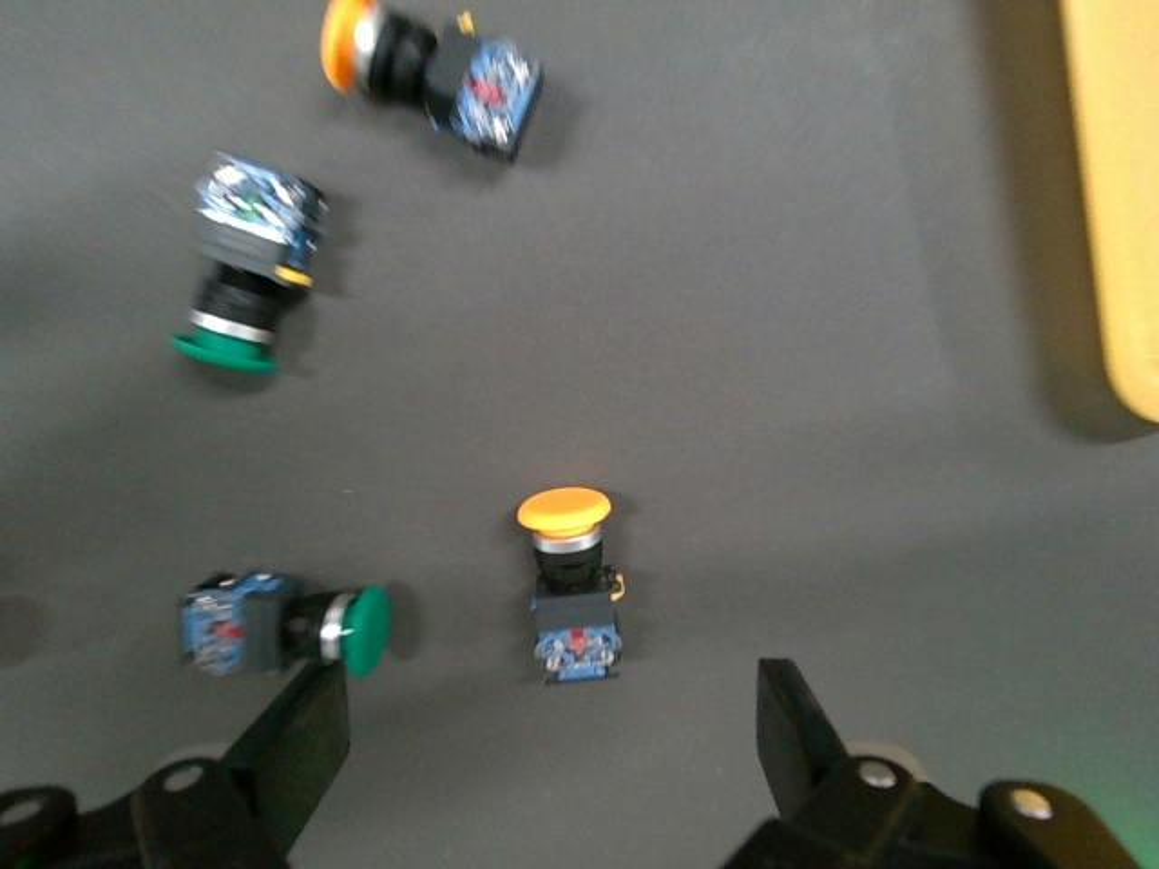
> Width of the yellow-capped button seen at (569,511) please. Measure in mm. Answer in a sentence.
A gripper closing on the yellow-capped button seen at (569,511) needs an opening of about 39 millimetres.
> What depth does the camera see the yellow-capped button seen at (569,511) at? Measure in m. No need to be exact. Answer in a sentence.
The camera sees the yellow-capped button seen at (569,511) at a depth of 0.29 metres.
